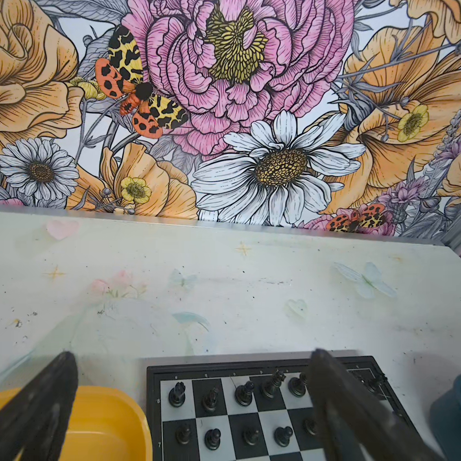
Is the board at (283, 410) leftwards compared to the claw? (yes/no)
No
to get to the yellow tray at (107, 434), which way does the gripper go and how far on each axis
Left: 8.3 centimeters / down: 20.9 centimeters / forward: 8.4 centimeters
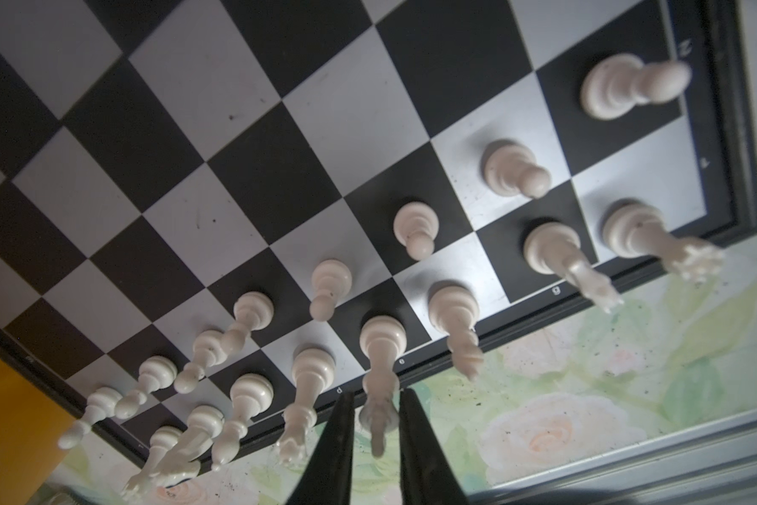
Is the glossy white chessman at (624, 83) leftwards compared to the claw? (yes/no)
No
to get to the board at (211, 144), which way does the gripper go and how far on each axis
Left: 5.7 centimeters / up: 7.2 centimeters / forward: 4.5 centimeters
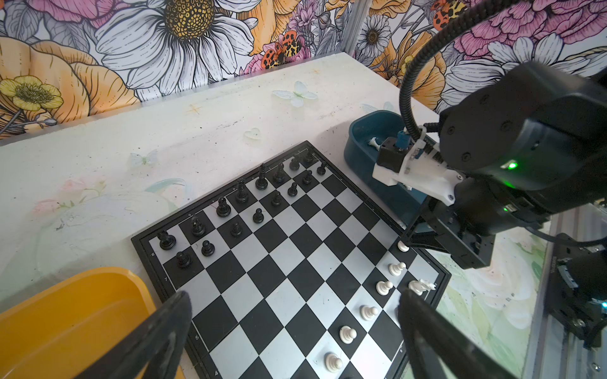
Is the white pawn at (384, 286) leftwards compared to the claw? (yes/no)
No
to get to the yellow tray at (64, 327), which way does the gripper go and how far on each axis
Left: 23.0 centimeters / down: 13.0 centimeters / forward: 7.2 centimeters
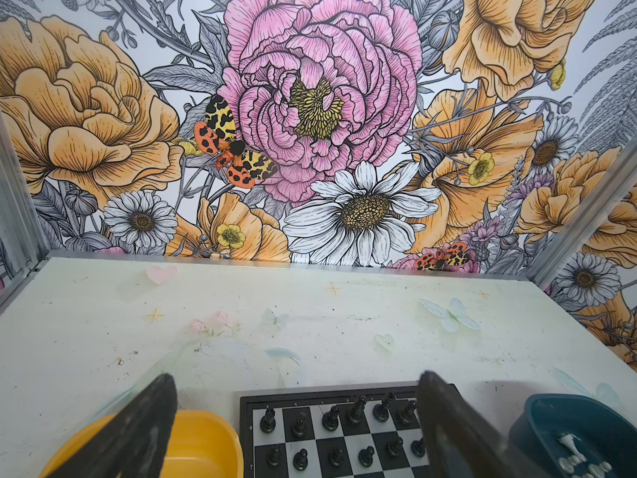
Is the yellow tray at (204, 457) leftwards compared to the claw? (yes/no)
Yes
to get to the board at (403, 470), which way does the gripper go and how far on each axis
Right: 12.3 centimeters / down: 27.7 centimeters / forward: 10.3 centimeters
